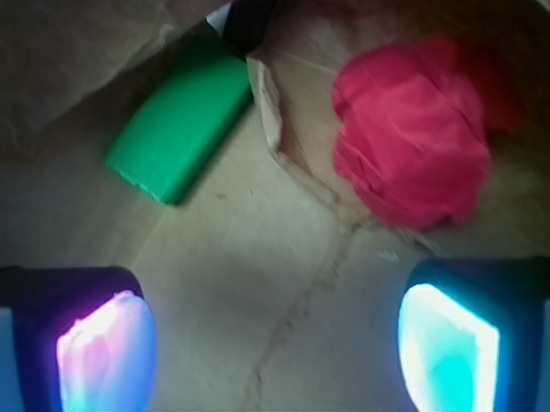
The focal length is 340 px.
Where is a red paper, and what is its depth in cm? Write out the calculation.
Location: (410, 148)
Opposite edges: (428, 42), (428, 226)
Apparent size = 226 - 42 = 184 px
Actual size ≈ 5.1 cm
Distance = focal length · actual size / apparent size = 340 · 5.1 / 184 = 9.4 cm
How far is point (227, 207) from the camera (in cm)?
12.9
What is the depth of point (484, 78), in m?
0.085
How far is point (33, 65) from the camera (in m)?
0.090
